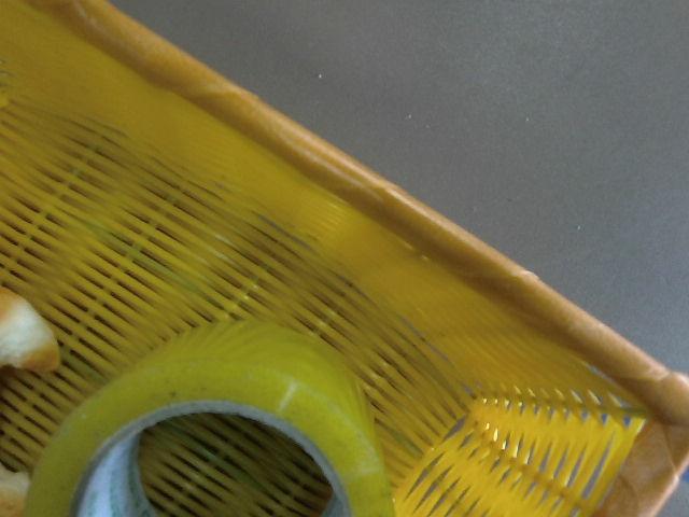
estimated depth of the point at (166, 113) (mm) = 148
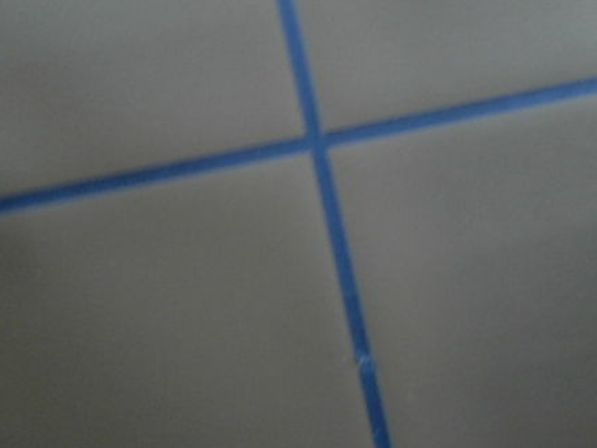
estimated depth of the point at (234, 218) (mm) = 368
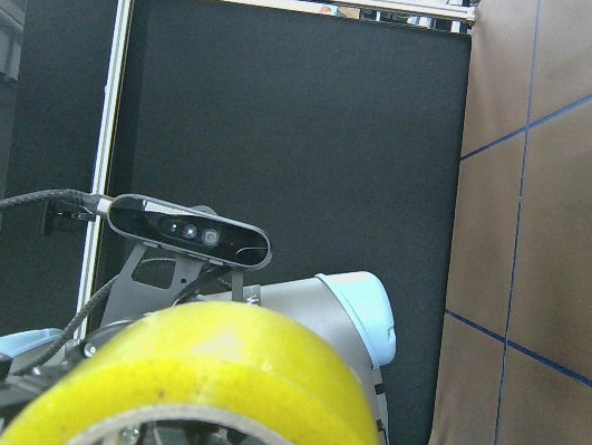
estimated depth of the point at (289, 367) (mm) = 113
